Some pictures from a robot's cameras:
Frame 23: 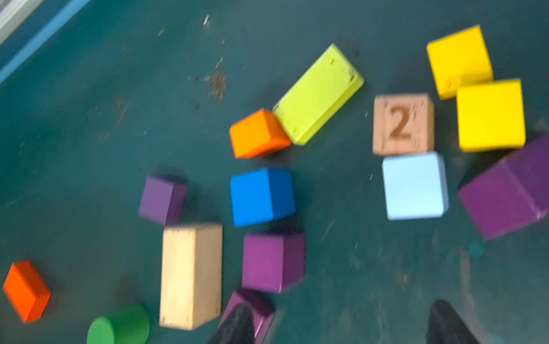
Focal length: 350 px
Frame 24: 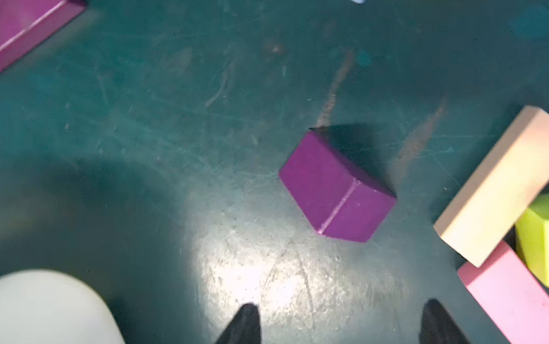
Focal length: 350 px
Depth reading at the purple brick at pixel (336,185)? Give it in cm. ~15.2 centimeters
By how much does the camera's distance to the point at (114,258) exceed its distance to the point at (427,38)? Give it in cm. ~5.1 centimeters
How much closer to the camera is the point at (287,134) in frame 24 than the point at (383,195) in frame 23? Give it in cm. 3.7 centimeters
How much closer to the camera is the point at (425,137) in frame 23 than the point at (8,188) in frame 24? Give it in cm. 3.4 centimeters
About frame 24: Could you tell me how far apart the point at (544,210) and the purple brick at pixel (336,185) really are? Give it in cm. ~9.7 centimeters
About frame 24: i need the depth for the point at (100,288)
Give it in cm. ~21.2 centimeters
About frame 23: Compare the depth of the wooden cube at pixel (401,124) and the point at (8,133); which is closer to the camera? The wooden cube at pixel (401,124)
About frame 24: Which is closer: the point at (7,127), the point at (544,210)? The point at (544,210)
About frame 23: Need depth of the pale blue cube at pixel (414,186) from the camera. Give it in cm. ~17.5 centimeters
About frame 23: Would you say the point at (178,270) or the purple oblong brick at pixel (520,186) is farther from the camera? The point at (178,270)
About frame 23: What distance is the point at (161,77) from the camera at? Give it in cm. ~32.5 centimeters
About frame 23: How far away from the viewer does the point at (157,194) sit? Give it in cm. ~29.6 centimeters
